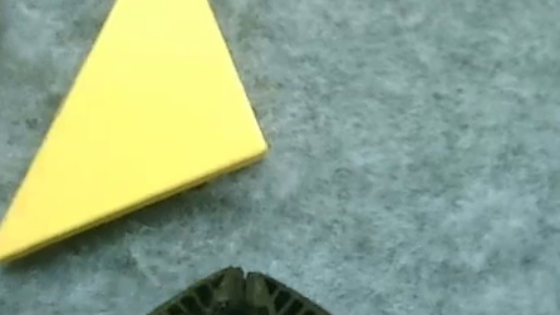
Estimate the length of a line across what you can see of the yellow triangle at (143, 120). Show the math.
Real size ≈ 4.3 cm
Opposite edges: (74, 84), (235, 168)
Apparent size = sqrt((235 - 74)^2 + (168 - 84)^2) = 182 px
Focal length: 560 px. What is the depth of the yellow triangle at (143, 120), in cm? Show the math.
Distance = focal length * real size / apparent size = 560 * 4.3 / 182 = 13.2 cm
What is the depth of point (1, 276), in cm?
13.6
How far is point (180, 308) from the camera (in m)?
0.106
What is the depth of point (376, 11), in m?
0.153
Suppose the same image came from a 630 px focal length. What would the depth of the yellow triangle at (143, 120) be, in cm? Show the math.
Distance = focal length * real size / apparent size = 630 * 4.3 / 182 = 14.9 cm
